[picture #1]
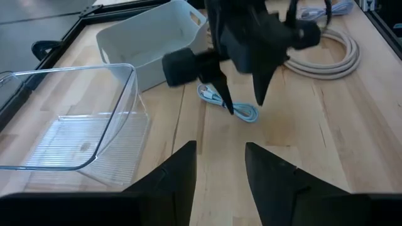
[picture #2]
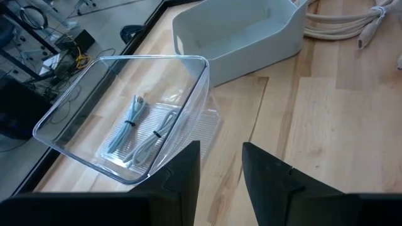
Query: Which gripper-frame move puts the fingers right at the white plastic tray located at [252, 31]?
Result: 84 mm to the right, 73 mm up and 325 mm forward to reach the white plastic tray located at [252, 31].
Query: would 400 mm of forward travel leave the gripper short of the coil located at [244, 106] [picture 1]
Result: nope
